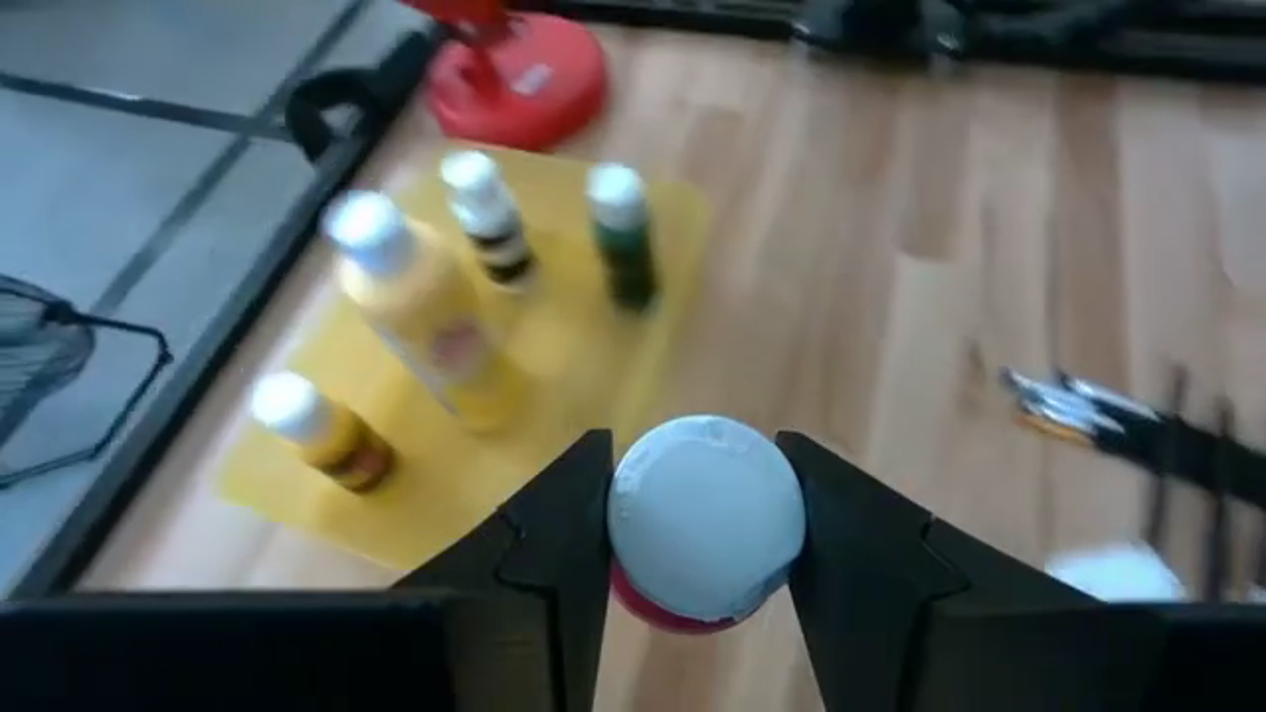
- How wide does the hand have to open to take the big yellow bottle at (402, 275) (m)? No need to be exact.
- About 0.05 m across.
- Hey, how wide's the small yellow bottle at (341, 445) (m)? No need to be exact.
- Best guess: 0.03 m.
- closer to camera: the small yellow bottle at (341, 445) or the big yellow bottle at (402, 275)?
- The big yellow bottle, I think.
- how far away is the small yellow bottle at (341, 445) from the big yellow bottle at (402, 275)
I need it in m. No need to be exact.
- Roughly 0.10 m in a straight line.
